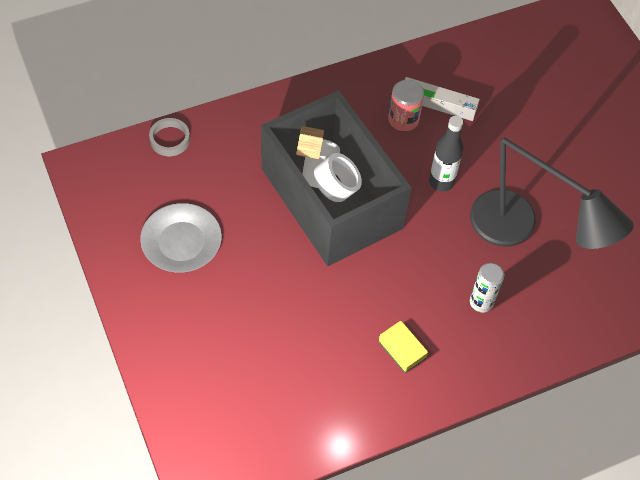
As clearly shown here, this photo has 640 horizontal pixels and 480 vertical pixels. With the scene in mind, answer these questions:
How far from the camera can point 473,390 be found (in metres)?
2.31

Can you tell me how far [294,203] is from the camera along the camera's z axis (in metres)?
2.46

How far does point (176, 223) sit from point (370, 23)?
1636 mm

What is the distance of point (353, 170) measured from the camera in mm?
2430

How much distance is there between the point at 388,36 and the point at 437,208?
57.02 inches

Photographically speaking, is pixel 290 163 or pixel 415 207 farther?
pixel 415 207

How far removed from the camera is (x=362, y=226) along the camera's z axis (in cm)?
238.4

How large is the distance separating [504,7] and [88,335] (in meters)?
1.87

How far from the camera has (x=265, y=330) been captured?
2366 millimetres

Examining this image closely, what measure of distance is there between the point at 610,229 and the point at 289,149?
2.501ft

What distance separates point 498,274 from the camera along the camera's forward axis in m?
2.31

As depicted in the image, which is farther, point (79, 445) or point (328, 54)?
point (328, 54)

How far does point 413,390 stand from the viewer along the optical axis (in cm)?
231.0

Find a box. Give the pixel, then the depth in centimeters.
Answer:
(448, 101), 264.7 centimeters

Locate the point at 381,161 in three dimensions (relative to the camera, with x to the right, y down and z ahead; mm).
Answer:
(134, -171, 2412)

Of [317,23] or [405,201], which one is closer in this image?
[405,201]

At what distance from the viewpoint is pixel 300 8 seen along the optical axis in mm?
3892

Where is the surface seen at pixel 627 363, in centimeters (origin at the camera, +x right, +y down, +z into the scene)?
(90.0, 36.2, 324.3)
